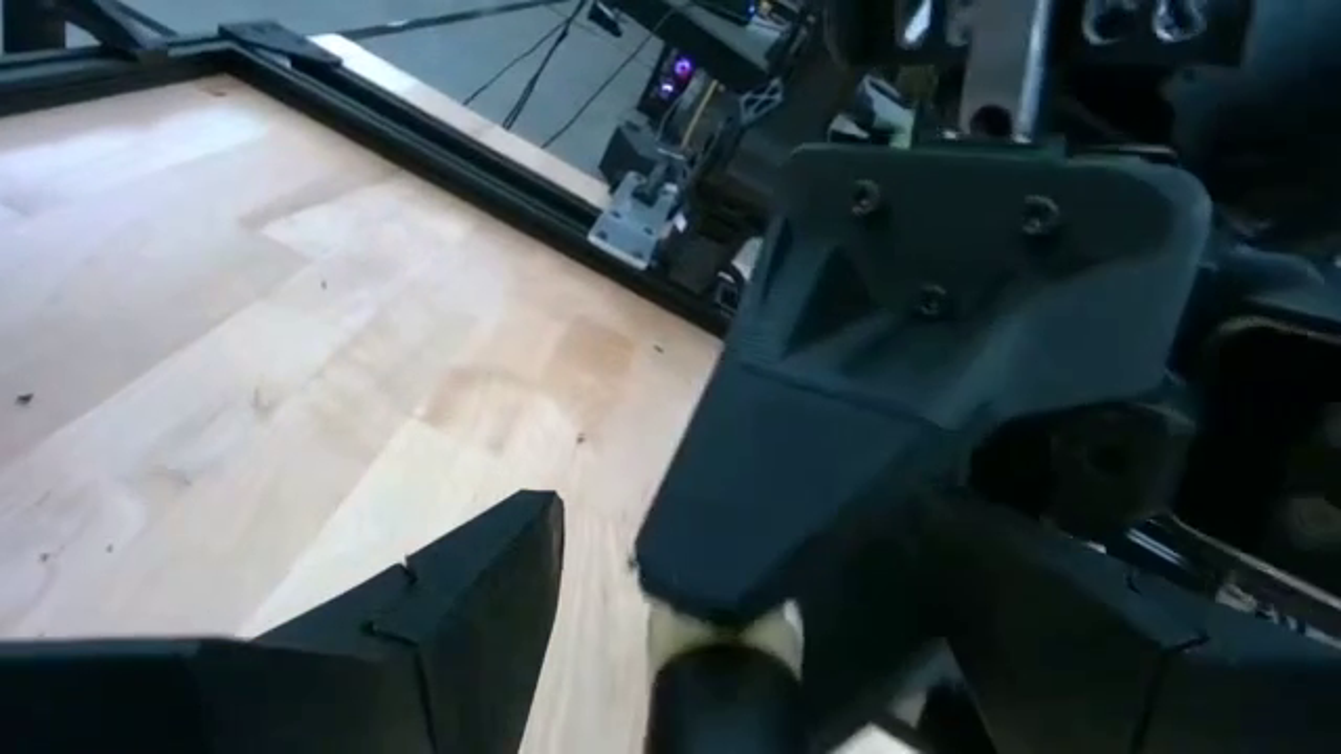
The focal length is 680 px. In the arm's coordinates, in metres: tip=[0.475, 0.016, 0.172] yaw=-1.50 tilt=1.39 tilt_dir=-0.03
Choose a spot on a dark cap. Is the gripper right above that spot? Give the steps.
Dark cap: pixel (723, 702)
Where the gripper would land: (738, 502)
Offset right in the image ≈ -0.007 m
Offset up in the image ≈ -0.039 m
Image right, in the arm's axes = (cos(yaw), sin(yaw)) = (cos(-1.50), sin(-1.50)) = (0.071, -0.997)
Image up, in the arm's axes = (-sin(yaw), cos(yaw)) = (0.997, 0.071)
Move = offset right × image right + offset up × image up = -0.007 × (0.071, -0.997) + (-0.039) × (0.997, 0.071) = (-0.039, 0.004) m
New position = tip + move = (0.475, 0.016) + (-0.039, 0.004) = (0.436, 0.020) m
Length of the move = √((-0.039)² + 0.004²) = 0.039 m
Lined up (within 0.02 m)? 0.039 ≥ 0.02, so no
